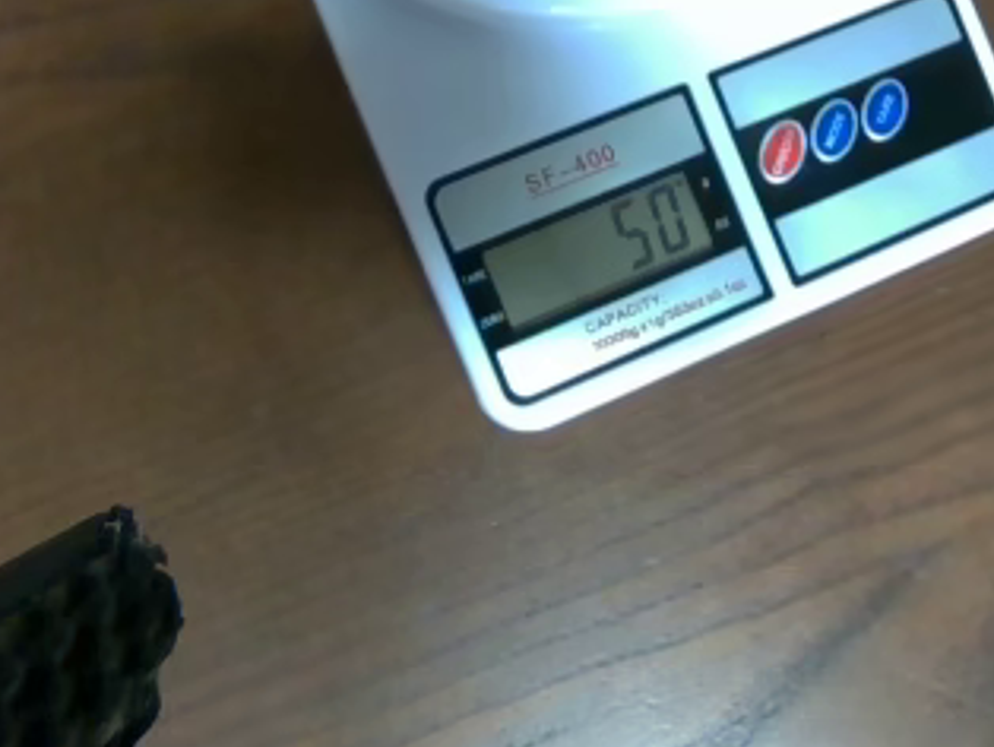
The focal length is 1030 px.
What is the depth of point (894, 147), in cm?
25.4
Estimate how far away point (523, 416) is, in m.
0.234
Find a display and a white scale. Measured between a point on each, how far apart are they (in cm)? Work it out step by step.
Display: at (634, 235), depth ≈ 24.2 cm
White scale: at (682, 96), depth ≈ 24.7 cm
Gap in the image plane ≈ 3.5 cm
Depth gap = 24.7 − 24.2 = 0.5 cm
Straight-line distance = √(gap in the image plane² + depth gap²) = √(3.5² + 0.5²) = 3.5 cm
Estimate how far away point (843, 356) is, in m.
0.260
